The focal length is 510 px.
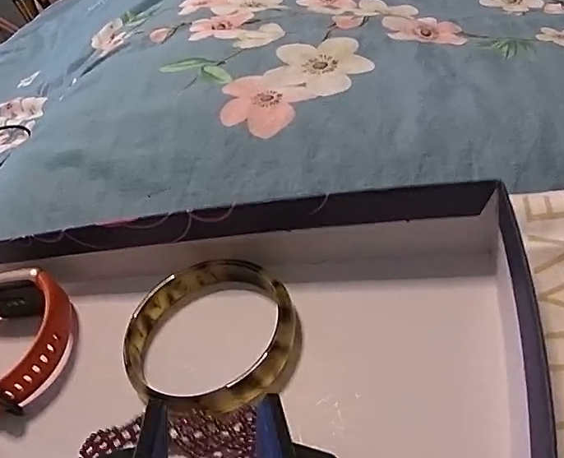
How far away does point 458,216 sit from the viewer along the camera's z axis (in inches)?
6.23

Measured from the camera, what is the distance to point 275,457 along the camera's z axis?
8.9cm

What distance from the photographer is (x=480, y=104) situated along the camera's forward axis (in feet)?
1.135

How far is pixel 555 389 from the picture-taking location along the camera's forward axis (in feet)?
0.419

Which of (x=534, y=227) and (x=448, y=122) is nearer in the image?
(x=534, y=227)

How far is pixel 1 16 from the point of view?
2379 millimetres

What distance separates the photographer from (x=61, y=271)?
208 millimetres

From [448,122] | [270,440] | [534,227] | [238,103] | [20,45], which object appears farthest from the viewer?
[20,45]

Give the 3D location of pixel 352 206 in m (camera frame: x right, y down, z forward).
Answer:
(0.023, -0.008, 0.167)

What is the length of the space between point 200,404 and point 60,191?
1.081 ft

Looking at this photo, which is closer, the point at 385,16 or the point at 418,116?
the point at 418,116

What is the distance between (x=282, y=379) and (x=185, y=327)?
45mm

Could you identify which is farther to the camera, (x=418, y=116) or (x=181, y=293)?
(x=418, y=116)

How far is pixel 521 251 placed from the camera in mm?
129

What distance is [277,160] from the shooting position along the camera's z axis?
1.194 feet

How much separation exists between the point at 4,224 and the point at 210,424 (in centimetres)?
35.8

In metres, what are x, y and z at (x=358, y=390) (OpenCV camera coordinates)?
(0.024, 0.048, 0.145)

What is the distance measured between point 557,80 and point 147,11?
0.568m

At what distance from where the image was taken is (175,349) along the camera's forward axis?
6.80 inches

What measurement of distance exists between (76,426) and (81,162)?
312mm

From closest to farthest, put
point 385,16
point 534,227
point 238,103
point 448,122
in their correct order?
point 534,227
point 448,122
point 238,103
point 385,16

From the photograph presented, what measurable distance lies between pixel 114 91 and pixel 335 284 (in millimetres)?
386

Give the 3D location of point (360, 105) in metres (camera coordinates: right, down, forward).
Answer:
(0.062, -0.095, 0.380)
